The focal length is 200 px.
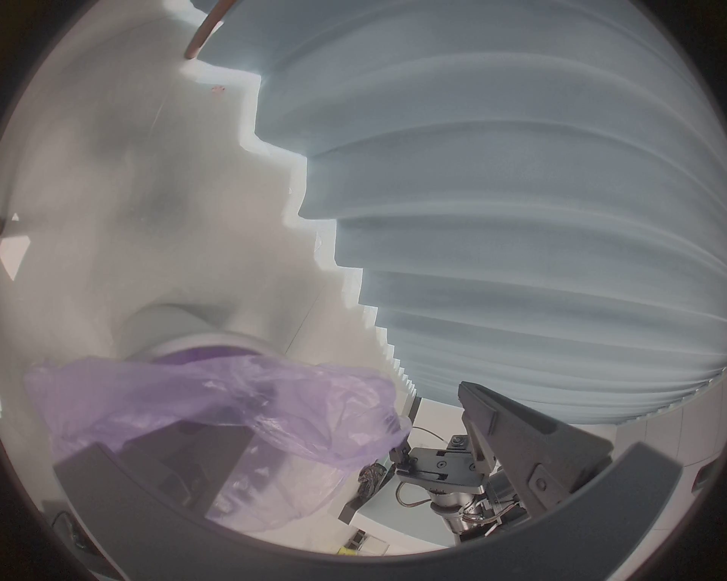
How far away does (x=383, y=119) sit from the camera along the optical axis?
25.5 cm

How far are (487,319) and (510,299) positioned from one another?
8.6 cm

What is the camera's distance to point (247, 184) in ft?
1.047

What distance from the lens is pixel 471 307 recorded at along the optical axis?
517 mm

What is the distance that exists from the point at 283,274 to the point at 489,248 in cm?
45.4

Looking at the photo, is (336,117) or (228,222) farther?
(228,222)

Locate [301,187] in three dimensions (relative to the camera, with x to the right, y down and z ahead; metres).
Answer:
(-0.144, -0.240, 0.409)

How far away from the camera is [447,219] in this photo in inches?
15.08

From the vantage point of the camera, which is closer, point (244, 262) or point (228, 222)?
point (228, 222)

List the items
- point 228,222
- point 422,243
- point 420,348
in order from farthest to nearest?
point 420,348 > point 422,243 > point 228,222

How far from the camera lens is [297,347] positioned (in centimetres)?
50.4

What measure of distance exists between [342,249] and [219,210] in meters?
0.309

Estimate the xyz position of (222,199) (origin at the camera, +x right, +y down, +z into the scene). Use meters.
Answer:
(-0.255, -0.167, 0.286)

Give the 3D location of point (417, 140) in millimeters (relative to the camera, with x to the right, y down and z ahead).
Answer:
(91, -256, 276)

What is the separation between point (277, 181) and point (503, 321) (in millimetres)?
676

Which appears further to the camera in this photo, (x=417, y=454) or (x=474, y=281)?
(x=474, y=281)

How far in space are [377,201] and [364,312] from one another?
55.5 cm

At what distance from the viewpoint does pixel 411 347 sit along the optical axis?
100.0 cm

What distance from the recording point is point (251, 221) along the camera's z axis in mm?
346

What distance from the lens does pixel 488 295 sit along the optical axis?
1.616ft

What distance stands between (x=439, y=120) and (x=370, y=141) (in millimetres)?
132

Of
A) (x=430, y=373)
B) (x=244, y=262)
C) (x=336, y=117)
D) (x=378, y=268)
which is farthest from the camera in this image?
(x=430, y=373)

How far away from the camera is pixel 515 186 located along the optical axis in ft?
0.717
